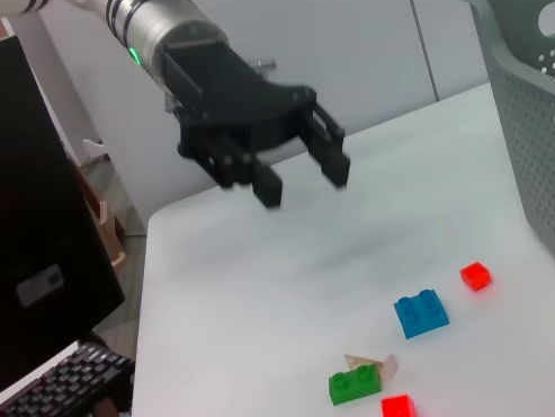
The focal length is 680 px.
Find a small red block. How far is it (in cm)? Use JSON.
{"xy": [475, 276], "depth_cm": 49.0}
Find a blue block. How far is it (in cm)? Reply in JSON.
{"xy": [420, 312], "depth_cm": 47.7}
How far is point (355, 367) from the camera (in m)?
0.45
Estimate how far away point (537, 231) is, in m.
0.52
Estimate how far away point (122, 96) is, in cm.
79.5
